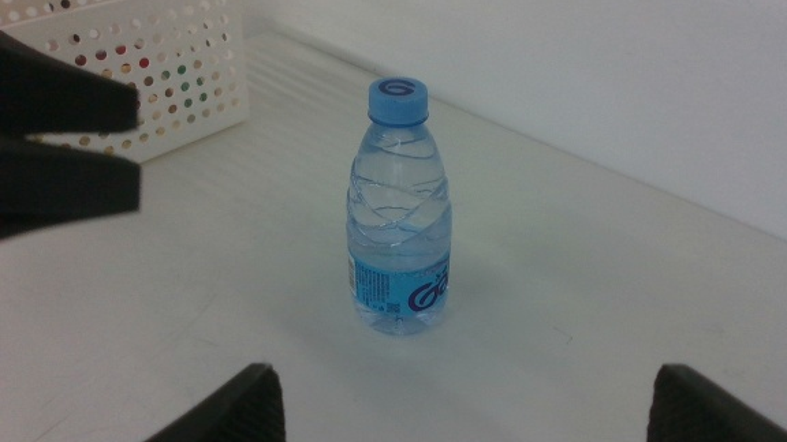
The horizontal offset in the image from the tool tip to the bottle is 2.9 cm to the left.
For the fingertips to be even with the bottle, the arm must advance 22.9 cm.
